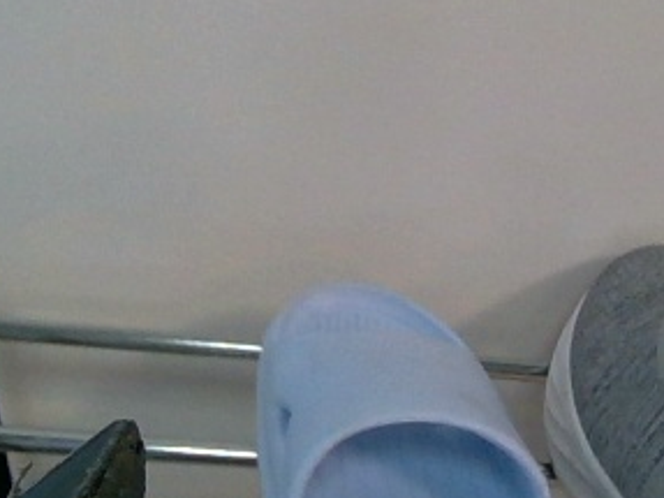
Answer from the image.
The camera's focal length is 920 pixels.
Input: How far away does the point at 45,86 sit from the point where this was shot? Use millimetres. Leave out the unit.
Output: 381
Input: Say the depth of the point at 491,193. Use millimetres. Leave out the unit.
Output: 405
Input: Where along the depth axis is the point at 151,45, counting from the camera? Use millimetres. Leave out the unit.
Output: 370
